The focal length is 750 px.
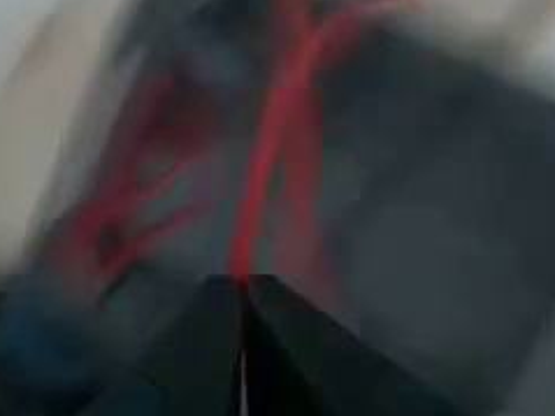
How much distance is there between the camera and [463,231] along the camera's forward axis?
29.7cm

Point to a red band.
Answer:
(296, 80)

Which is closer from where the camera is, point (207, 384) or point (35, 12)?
point (207, 384)

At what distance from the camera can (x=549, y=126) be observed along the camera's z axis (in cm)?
28.8

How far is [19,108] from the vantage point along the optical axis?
278 mm

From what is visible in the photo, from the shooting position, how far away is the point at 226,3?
272 mm

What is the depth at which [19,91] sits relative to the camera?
27.7 centimetres

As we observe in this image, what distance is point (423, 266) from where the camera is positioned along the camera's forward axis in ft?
0.982

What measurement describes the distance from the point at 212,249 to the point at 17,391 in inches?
3.86

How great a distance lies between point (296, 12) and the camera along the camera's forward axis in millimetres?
274

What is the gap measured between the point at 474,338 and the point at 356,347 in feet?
0.781

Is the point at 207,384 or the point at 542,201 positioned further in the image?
the point at 542,201

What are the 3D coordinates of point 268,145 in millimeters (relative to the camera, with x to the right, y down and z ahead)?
(-4, -24, 284)

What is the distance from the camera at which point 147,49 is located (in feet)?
0.901

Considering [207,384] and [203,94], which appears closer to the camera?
[207,384]

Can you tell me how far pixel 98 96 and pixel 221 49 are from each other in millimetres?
50

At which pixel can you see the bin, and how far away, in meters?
[523,240], 0.299 meters

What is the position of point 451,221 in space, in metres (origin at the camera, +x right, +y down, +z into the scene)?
(0.064, 0.005, 0.295)

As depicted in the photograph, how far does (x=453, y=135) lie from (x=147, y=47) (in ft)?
0.387
